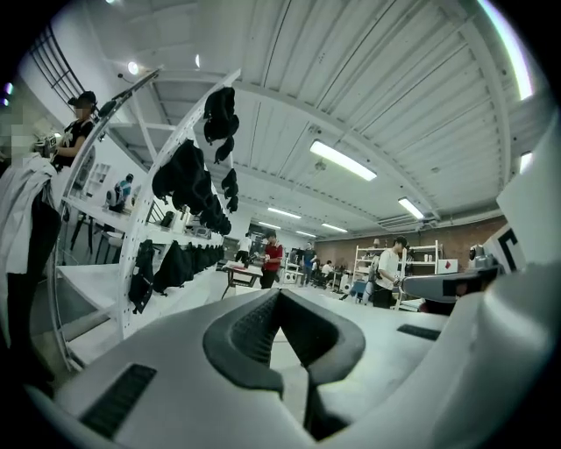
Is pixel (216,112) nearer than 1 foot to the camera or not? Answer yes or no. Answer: No.
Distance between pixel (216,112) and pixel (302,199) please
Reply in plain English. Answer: The direct distance between pixel (216,112) and pixel (302,199) works out to 12.6 feet.
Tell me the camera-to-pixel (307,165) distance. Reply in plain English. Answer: Pixel (307,165) is at a depth of 8.5 feet.
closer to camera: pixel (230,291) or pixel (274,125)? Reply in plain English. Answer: Out of pixel (230,291) and pixel (274,125), closest to the camera is pixel (274,125).
